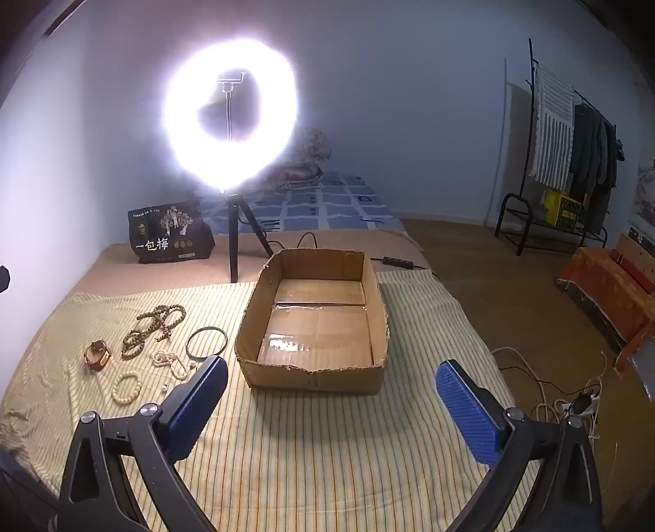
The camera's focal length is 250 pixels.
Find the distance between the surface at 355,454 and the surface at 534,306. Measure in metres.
About 1.247 m.

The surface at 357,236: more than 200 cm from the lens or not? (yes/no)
No.

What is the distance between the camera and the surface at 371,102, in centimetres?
Somewhere near 136.9 cm.

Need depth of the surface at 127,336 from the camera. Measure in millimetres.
The depth is 330 mm.

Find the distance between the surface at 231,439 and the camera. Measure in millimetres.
Close to 226 mm.

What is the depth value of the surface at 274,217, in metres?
It's roughly 0.859 m from the lens.

